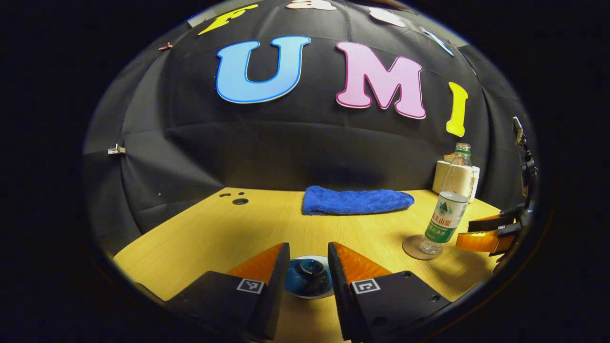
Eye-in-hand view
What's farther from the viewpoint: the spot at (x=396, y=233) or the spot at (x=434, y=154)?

The spot at (x=434, y=154)

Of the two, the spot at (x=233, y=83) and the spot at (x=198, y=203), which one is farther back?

The spot at (x=198, y=203)

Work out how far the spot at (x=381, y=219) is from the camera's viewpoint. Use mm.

Approx. 356 millimeters

